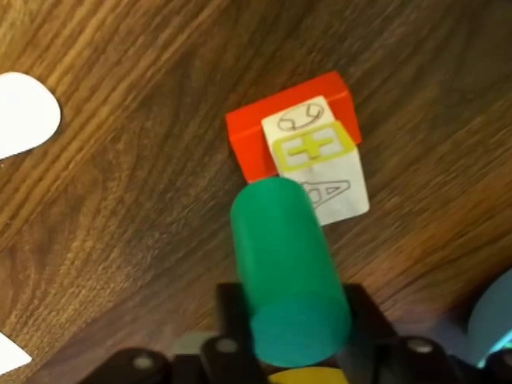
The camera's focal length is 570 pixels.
**Planning a pinch grasp on the green cylinder: how wide is it in cm?**
about 2.7 cm

**Quick check: how far is the orange block located at (249, 137) from the green cylinder located at (288, 263) in cm?**
about 13.0 cm

**Which is at a greater distance from the camera, the printed wooden blocks or the orange block?**
the orange block

